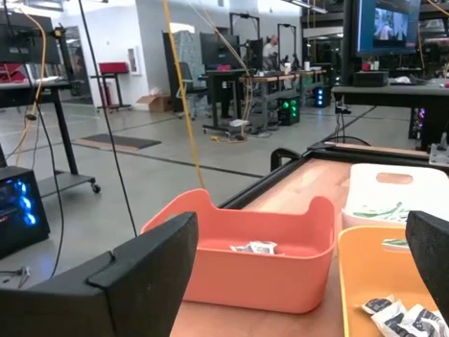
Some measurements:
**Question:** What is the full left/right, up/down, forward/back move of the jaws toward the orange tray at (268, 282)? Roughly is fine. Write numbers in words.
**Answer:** one centimetre left, fifteen centimetres down and fourteen centimetres forward

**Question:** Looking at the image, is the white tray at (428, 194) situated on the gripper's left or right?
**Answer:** right

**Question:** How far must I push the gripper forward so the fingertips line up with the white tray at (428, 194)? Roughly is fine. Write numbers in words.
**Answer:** thirty-one centimetres

